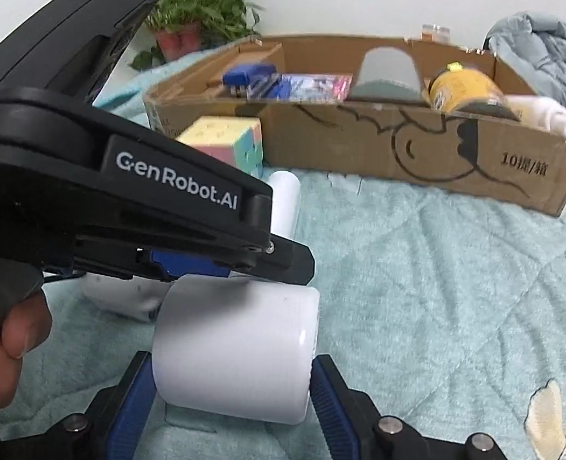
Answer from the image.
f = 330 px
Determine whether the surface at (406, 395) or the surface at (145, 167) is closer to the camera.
the surface at (145, 167)
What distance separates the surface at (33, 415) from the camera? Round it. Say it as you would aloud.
five inches
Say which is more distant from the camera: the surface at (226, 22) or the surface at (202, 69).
the surface at (226, 22)
